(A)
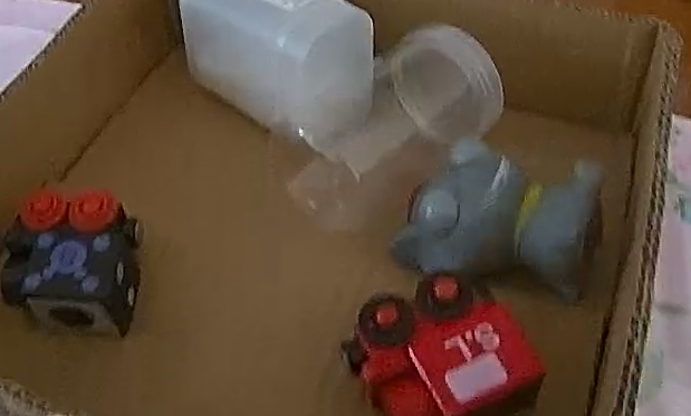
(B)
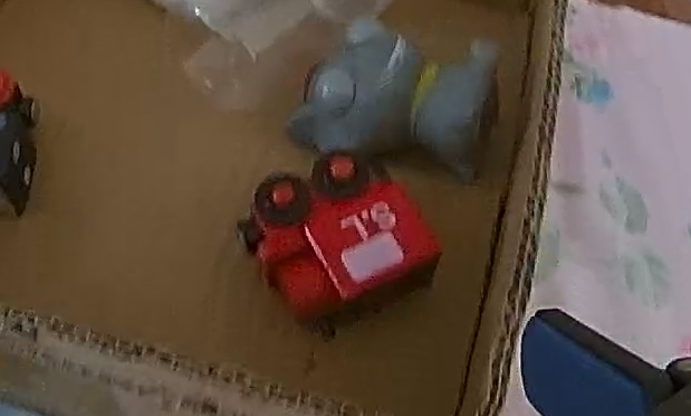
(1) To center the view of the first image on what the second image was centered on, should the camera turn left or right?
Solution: Right.
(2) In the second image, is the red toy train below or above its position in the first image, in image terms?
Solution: Above.
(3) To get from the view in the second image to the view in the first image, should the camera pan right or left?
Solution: Left.
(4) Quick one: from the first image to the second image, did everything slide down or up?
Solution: Up.
